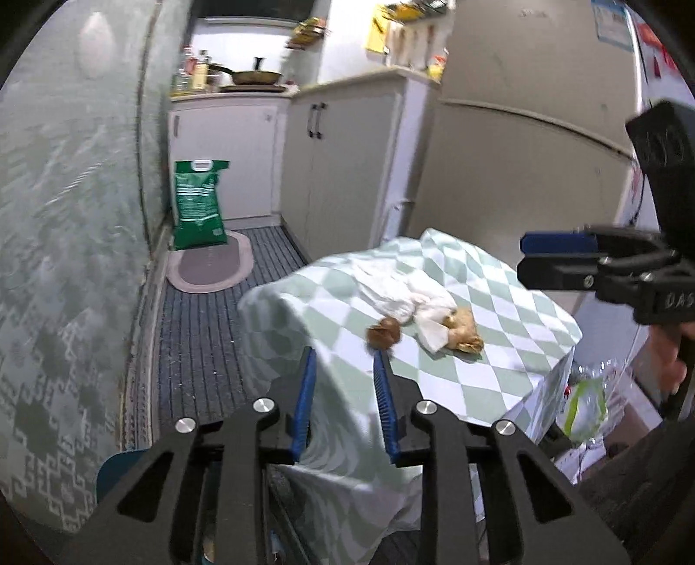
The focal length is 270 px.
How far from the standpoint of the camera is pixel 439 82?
0.41 meters

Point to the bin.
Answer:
(114, 469)

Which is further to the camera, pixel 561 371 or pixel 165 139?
pixel 165 139

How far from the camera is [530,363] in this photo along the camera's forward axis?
16.6 centimetres

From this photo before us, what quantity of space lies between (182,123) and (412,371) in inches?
52.38

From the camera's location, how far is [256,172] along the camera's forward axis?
3.930ft

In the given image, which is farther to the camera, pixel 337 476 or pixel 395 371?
pixel 395 371

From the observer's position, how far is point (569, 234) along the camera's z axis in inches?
5.04

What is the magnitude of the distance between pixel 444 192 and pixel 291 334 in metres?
0.43

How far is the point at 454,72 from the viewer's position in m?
0.36

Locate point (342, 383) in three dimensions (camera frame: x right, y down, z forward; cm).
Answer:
(-0.1, 5.2, 14.1)

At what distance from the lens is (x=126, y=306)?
48.3cm

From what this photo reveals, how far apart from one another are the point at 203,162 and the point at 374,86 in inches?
35.78

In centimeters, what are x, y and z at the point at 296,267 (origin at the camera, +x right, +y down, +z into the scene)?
(-20.1, -8.5, 109.4)

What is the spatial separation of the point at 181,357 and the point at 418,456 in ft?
2.46

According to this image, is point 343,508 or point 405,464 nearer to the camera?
point 405,464

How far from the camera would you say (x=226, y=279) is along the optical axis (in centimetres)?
94.5

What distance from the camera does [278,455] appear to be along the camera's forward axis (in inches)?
2.51
